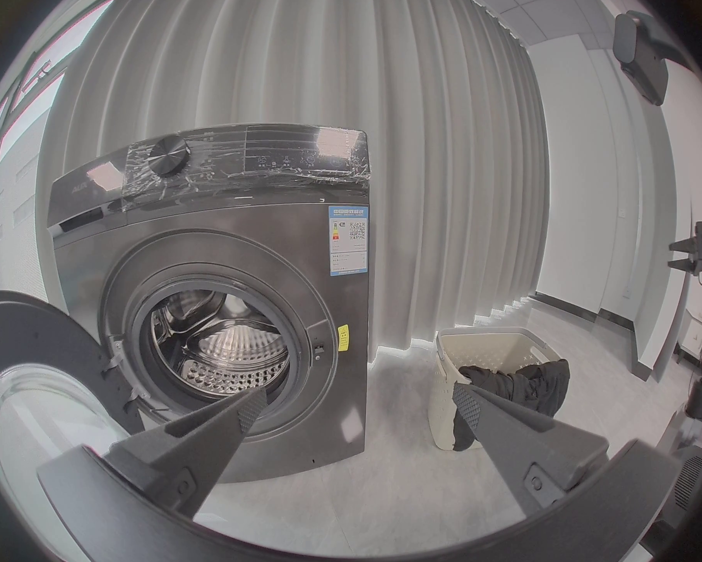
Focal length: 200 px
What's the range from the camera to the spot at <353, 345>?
It's roughly 14.7 in from the lens.
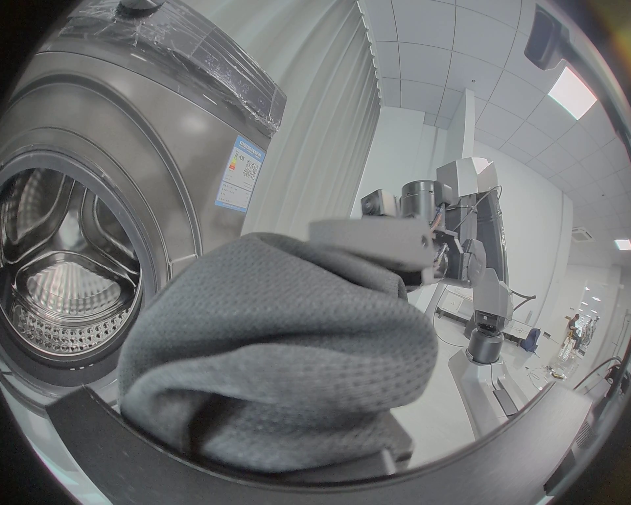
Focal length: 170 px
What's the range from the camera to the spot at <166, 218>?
It's roughly 6.7 in from the lens.
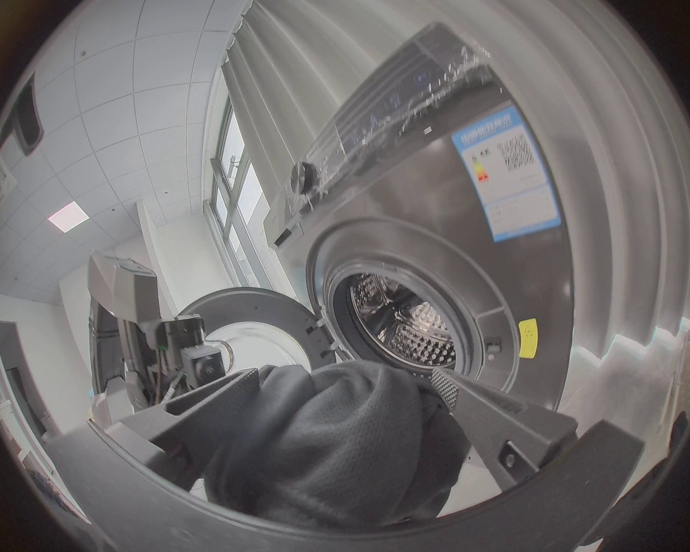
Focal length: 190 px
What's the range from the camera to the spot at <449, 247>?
It's roughly 7.4 in from the lens.
